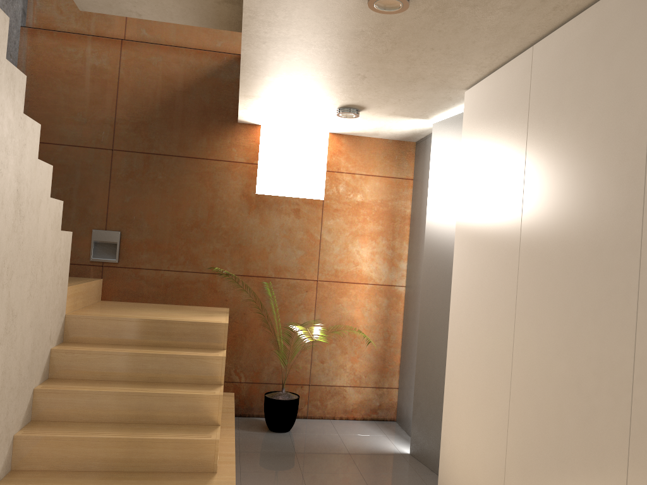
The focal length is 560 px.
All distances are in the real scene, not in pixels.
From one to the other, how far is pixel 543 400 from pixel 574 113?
121 centimetres

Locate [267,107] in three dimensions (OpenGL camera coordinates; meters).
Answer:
(-0.42, 1.03, -4.25)

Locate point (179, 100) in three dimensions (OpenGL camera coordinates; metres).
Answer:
(-1.22, 1.21, -4.76)

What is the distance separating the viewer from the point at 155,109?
4.73 m

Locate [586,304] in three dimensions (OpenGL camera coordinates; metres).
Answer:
(1.00, -0.24, -2.13)

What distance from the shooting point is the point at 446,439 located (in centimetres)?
334

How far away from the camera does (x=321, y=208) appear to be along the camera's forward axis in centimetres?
494

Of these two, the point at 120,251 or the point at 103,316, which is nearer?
the point at 103,316

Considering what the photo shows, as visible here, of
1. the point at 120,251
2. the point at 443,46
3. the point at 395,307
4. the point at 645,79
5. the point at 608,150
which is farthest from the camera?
the point at 395,307

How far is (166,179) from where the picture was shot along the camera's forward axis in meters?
4.73

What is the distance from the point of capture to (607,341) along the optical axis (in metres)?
2.00

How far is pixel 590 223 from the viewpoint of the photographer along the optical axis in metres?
2.15

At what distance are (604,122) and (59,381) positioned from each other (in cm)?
319

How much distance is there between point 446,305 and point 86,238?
2.94 metres

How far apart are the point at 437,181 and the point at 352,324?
5.14ft

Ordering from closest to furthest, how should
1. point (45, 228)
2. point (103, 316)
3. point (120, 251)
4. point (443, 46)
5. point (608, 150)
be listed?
point (608, 150), point (443, 46), point (45, 228), point (103, 316), point (120, 251)

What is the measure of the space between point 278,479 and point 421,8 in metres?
2.84

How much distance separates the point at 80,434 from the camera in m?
2.99

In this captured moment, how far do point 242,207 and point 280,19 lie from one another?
2.36 m

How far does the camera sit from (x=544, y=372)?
238 cm

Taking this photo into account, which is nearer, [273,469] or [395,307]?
[273,469]

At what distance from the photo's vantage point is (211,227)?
4786 mm

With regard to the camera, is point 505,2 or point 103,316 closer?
point 505,2
